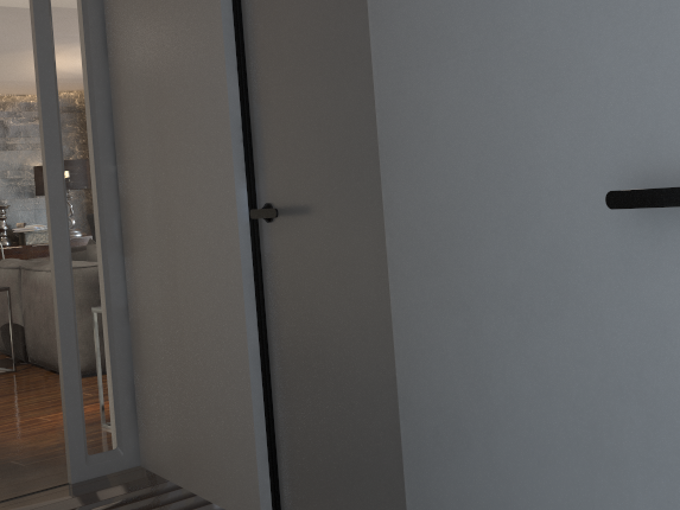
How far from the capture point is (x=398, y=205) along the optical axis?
2115 mm

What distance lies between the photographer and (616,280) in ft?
5.27

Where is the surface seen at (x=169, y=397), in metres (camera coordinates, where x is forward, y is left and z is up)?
(3.88, 0.61, -0.51)

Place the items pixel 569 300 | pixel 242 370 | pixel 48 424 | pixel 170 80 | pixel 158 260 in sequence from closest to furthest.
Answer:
pixel 569 300, pixel 242 370, pixel 170 80, pixel 158 260, pixel 48 424

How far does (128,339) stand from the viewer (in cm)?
420

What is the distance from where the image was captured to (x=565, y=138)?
167 cm

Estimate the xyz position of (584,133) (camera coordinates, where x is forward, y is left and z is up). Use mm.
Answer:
(1632, -390, 194)

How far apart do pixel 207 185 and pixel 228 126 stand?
26cm

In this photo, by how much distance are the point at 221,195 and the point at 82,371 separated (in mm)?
1168

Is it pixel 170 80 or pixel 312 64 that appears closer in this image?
pixel 312 64

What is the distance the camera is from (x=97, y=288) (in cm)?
413

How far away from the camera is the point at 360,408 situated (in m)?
2.80

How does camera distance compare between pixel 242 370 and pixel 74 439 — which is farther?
pixel 74 439

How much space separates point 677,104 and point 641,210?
17cm

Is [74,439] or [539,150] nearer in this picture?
[539,150]

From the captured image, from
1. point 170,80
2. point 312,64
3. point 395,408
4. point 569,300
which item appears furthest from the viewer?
point 170,80

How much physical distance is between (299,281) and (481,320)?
1.18 metres

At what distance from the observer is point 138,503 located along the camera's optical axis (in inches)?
146

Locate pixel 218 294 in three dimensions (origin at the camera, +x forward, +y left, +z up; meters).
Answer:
(3.40, 0.38, -0.13)

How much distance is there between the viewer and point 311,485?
3088 millimetres

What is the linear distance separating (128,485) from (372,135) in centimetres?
194

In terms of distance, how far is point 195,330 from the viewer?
3.60 meters

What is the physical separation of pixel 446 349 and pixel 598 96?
2.08ft
